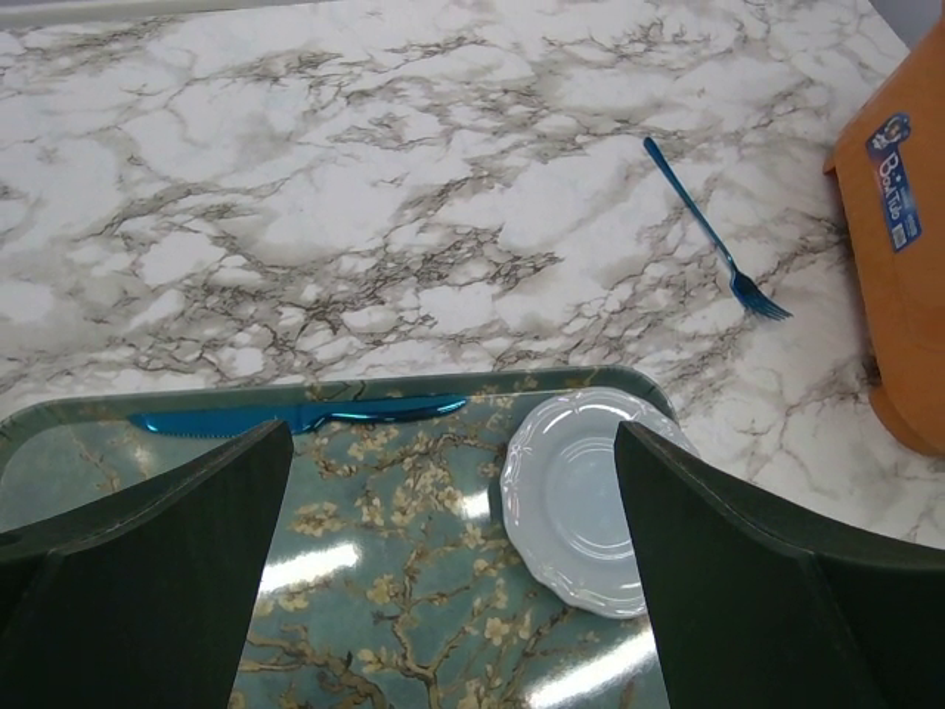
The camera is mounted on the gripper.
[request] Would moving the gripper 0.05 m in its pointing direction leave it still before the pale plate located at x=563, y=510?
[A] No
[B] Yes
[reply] B
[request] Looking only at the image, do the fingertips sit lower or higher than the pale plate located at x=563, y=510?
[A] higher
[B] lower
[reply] A
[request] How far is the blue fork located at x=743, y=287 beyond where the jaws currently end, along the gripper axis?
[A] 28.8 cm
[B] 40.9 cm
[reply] A
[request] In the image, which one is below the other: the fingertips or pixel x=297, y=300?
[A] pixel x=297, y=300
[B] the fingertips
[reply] B
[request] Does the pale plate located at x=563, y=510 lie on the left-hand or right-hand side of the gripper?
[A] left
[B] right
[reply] B
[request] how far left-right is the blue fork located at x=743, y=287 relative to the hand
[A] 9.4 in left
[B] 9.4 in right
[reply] B
